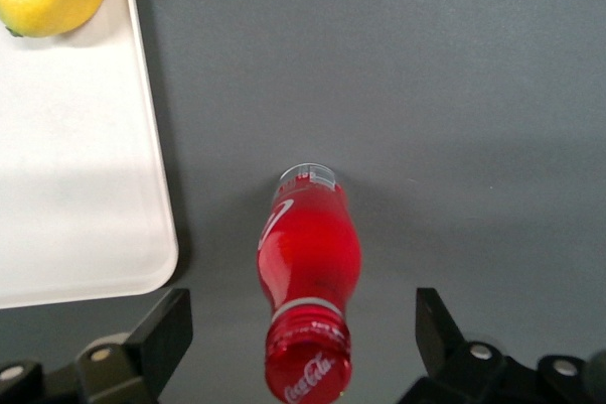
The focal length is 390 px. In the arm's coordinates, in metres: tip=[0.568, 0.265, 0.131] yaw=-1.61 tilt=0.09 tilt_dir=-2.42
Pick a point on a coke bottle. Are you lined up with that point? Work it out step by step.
Coke bottle: at (308, 283)
Going straight down, the gripper lands at: (299, 296)
Error right in the image: about 0.004 m
Error up in the image: about 0.010 m
Image right, in the arm's axes = (cos(yaw), sin(yaw)) = (cos(-1.61), sin(-1.61)) = (-0.039, -0.999)
Image up, in the arm's axes = (-sin(yaw), cos(yaw)) = (0.999, -0.039)
Move = error right * image right + error up * image up = 0.004 * (-0.039, -0.999) + 0.010 * (0.999, -0.039) = (0.010, -0.004) m
Goal = tip + move = (0.568, 0.265) + (0.010, -0.004) = (0.578, 0.261) m
Length of the move = sqrt(0.010^2 + (-0.004)^2) = 0.011 m
Lined up (within 0.02 m)? 0.011 < 0.02, so yes
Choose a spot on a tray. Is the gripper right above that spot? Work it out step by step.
Tray: at (68, 171)
Going straight down, the gripper lands at: (299, 296)
Error right in the image: about -0.164 m
Error up in the image: about 0.026 m
Image right, in the arm's axes = (cos(yaw), sin(yaw)) = (cos(-1.61), sin(-1.61)) = (-0.039, -0.999)
Image up, in the arm's axes = (-sin(yaw), cos(yaw)) = (0.999, -0.039)
Move = error right * image right + error up * image up = -0.164 * (-0.039, -0.999) + 0.026 * (0.999, -0.039) = (0.032, 0.163) m
Goal = tip + move = (0.568, 0.265) + (0.032, 0.163) = (0.600, 0.428) m
Length of the move = sqrt(0.032^2 + 0.163^2) = 0.166 m
Lined up (within 0.02 m)? 0.166 >= 0.02, so no
